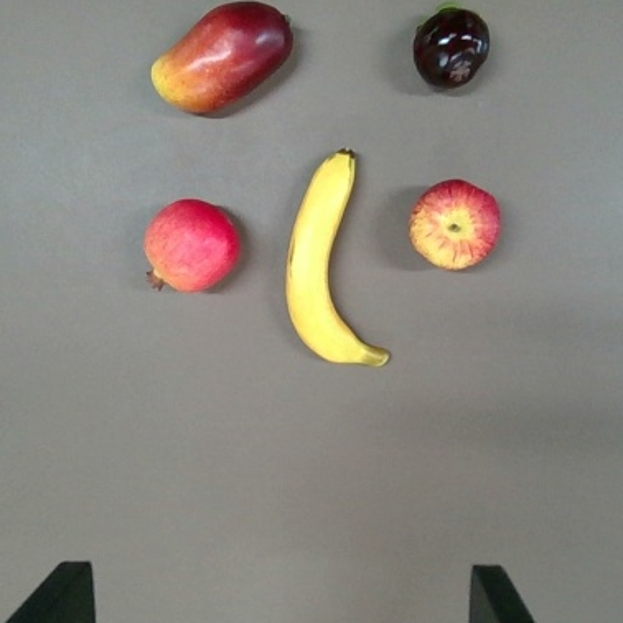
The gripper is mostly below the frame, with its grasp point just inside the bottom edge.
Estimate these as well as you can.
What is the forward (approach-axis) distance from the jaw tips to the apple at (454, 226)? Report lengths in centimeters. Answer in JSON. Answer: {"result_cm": 35.9}
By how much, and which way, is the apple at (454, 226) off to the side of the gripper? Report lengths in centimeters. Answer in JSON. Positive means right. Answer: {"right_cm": 11.5}
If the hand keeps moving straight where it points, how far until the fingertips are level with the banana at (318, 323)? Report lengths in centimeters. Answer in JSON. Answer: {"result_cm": 40.3}
